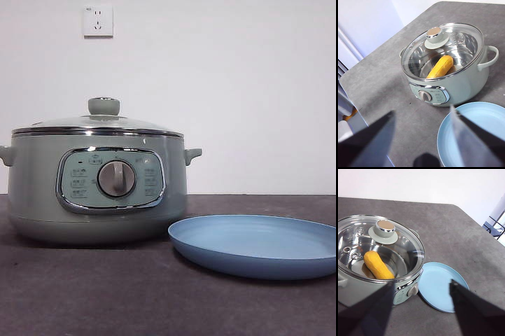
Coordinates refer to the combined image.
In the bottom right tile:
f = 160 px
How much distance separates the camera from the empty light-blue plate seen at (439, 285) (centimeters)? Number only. 54.3
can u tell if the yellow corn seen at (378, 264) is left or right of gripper left
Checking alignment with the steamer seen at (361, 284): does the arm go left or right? left
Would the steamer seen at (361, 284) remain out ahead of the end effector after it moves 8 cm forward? Yes.
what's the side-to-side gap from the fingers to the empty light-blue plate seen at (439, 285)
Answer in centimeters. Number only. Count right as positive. 5.6
